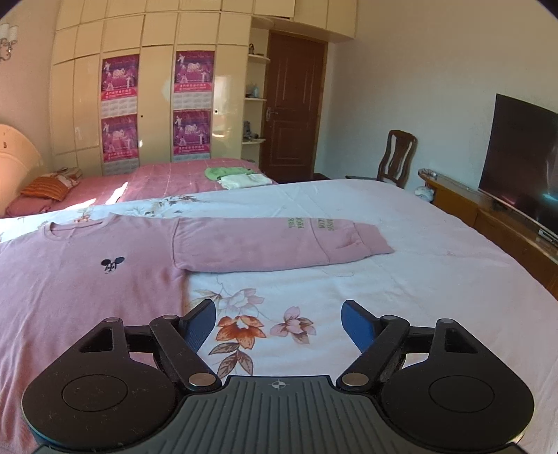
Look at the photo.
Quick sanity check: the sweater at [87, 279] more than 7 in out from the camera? Yes.
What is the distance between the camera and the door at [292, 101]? The camera is 288.0 cm from the door at [292, 101].
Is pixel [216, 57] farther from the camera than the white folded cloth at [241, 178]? Yes.
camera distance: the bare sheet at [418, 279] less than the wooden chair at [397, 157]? Yes.
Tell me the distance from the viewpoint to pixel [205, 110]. That's 220.6 cm.
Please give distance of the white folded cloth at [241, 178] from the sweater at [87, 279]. 125.3 cm
